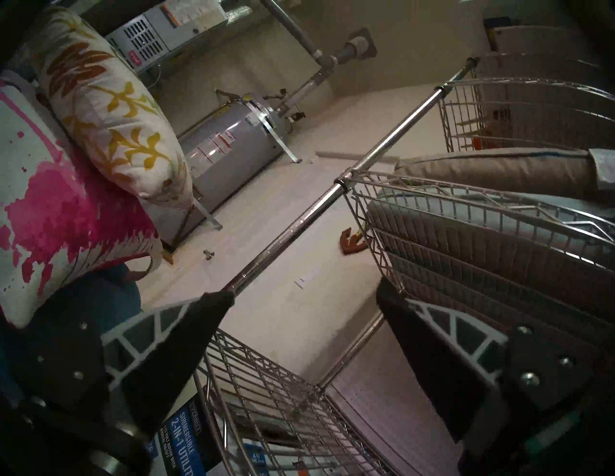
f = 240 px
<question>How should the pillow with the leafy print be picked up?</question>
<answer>Grip it gently by a soft edge or corner and keep it away from anything that could snag the fabric.</answer>
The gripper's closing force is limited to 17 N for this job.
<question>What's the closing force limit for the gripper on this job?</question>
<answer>The closing force limit is 17 N.</answer>
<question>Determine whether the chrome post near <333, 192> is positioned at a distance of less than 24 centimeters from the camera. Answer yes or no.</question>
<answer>no</answer>
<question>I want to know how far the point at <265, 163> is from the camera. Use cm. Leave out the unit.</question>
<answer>217.9</answer>
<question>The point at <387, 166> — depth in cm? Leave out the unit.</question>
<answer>136.4</answer>
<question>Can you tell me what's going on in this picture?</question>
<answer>A gripper's two dark jaws reach toward metal wire shelving in a storage area, with patterned pillows and a large grey tank nearby.</answer>
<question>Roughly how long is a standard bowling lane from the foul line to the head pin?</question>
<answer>About 18 metres (60 feet).</answer>
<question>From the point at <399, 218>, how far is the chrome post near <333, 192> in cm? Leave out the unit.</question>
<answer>12.8</answer>
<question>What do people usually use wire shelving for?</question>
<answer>It is normally used to store and organize household items or supplies.</answer>
